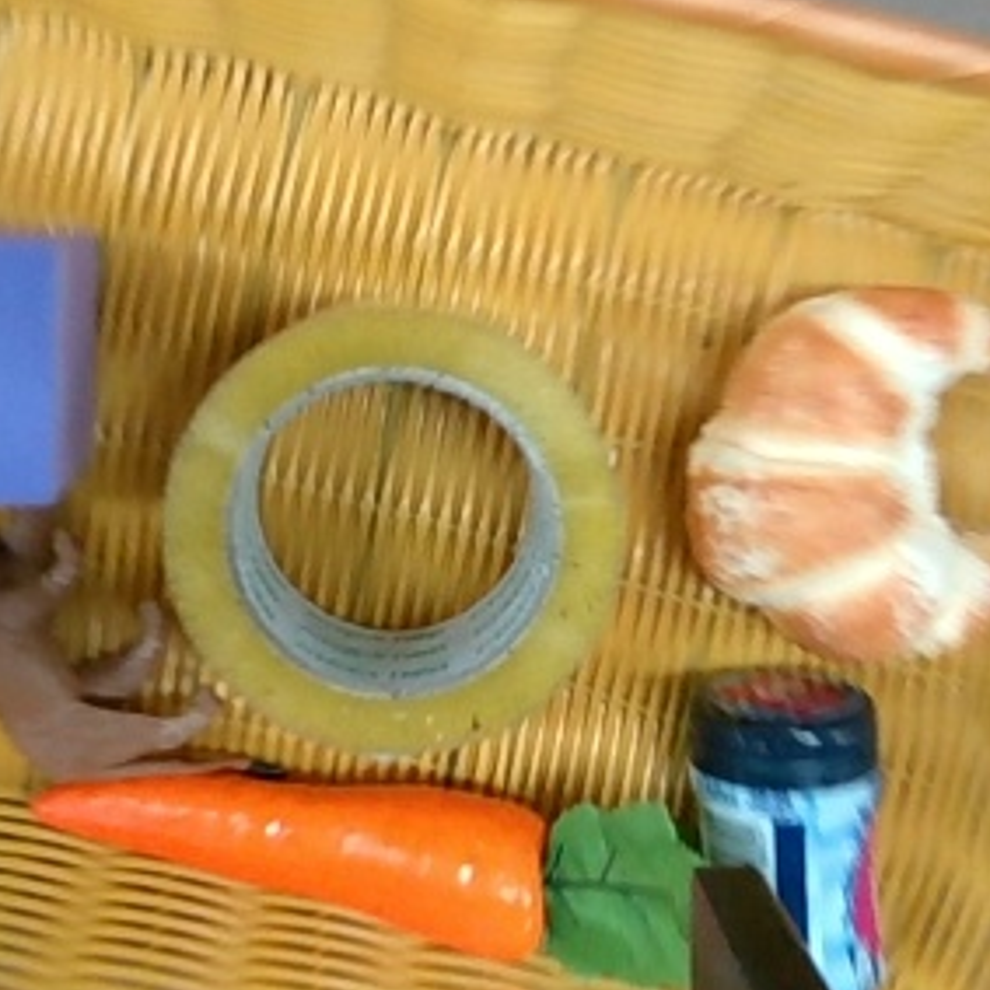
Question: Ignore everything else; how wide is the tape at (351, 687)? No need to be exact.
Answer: 11cm.

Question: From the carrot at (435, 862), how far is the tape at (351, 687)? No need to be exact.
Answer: 6cm.

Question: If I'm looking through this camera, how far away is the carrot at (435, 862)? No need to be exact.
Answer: 35cm.

